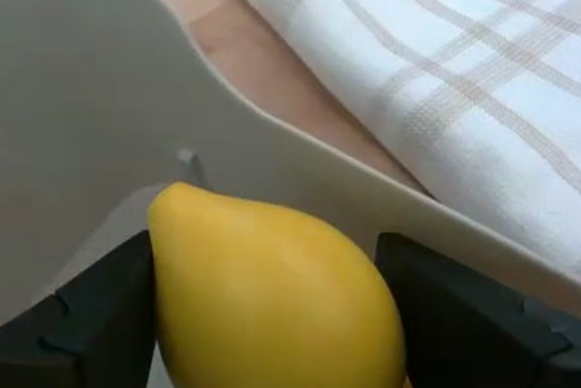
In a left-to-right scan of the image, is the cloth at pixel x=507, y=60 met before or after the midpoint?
After.

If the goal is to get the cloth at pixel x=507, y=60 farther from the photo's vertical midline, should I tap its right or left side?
Left.

